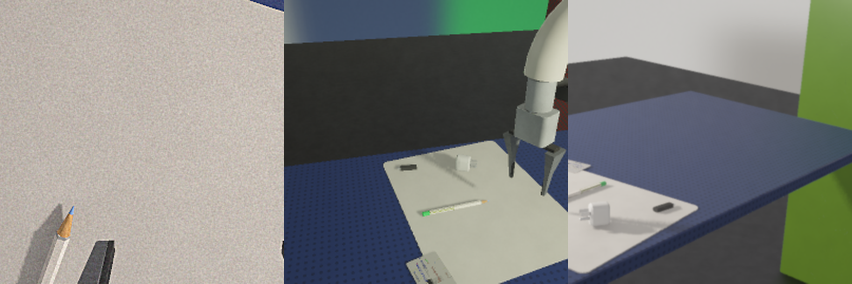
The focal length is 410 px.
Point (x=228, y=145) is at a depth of 21.7 centimetres.
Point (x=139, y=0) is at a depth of 19.0 centimetres.
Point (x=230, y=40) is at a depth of 19.7 centimetres.
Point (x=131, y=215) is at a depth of 23.4 centimetres.
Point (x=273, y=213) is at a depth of 23.3 centimetres.
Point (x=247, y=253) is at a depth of 24.3 centimetres.
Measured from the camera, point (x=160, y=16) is 19.3 centimetres away.
